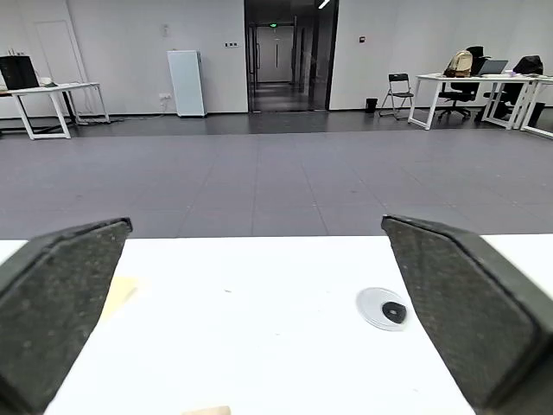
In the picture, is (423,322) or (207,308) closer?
(423,322)

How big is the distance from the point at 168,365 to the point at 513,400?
0.893 ft

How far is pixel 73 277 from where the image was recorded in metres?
0.068

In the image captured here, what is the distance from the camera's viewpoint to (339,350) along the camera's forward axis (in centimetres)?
26.3

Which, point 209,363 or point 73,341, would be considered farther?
point 209,363

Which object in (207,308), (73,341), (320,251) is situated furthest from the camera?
(320,251)

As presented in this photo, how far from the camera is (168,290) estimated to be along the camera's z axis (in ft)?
1.120

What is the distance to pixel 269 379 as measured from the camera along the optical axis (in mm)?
240

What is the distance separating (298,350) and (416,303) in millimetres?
214

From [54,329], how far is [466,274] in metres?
0.097

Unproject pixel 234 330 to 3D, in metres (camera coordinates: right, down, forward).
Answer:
(-0.041, 0.125, 0.286)

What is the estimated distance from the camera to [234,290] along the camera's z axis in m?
0.338

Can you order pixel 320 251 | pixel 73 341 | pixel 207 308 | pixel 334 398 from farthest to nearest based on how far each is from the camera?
1. pixel 320 251
2. pixel 207 308
3. pixel 334 398
4. pixel 73 341

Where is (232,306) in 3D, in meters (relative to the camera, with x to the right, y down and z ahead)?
(-0.048, 0.109, 0.316)

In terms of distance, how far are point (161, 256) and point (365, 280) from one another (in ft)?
0.989

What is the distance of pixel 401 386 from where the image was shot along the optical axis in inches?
9.17

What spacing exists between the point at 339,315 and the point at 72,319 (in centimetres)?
28.0

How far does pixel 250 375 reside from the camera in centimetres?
24.3

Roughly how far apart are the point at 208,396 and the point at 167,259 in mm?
218

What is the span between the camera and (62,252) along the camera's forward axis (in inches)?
2.53

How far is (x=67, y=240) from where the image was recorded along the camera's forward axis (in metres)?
0.067

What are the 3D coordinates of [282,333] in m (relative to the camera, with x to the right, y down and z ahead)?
(0.012, 0.126, 0.281)

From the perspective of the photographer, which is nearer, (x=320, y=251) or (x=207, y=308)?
(x=207, y=308)
